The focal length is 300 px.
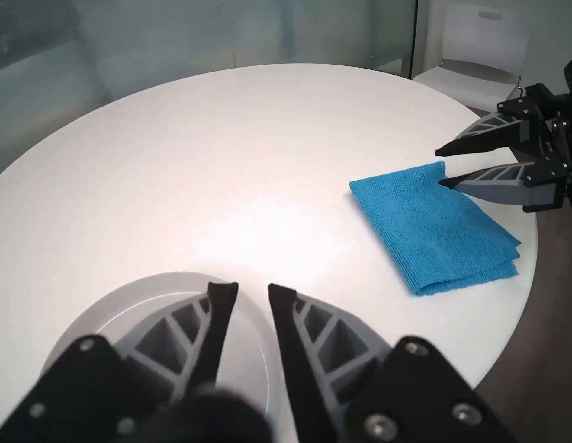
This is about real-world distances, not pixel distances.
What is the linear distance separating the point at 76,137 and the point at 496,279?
73.7cm

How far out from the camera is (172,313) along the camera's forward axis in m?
0.093

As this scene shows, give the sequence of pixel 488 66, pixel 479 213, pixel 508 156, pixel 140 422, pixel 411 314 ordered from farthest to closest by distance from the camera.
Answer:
pixel 488 66
pixel 508 156
pixel 479 213
pixel 411 314
pixel 140 422

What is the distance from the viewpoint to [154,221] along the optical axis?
0.331 metres

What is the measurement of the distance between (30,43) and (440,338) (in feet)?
3.264

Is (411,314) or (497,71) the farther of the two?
(497,71)

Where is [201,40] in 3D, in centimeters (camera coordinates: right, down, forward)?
(-26.5, -59.2, 87.8)

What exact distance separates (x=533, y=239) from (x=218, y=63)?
1.007 m

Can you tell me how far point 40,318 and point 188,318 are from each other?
253 mm

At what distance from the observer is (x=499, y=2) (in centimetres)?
129.3

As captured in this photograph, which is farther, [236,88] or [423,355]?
[236,88]

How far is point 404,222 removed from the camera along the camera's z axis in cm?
28.7

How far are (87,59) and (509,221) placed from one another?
982mm

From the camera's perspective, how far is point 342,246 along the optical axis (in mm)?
287

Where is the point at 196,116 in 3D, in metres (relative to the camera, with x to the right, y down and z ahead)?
(-0.176, -0.212, 0.562)

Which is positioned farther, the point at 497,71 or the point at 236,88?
the point at 497,71

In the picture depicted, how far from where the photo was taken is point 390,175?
322 millimetres

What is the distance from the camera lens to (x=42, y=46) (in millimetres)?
592

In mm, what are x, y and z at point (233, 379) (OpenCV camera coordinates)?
(-35, 111, 199)

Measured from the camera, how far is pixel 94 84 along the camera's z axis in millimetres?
736

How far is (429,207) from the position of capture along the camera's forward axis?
0.308 meters

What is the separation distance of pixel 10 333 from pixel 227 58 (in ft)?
3.338

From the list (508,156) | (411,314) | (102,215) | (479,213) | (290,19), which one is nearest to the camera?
(411,314)
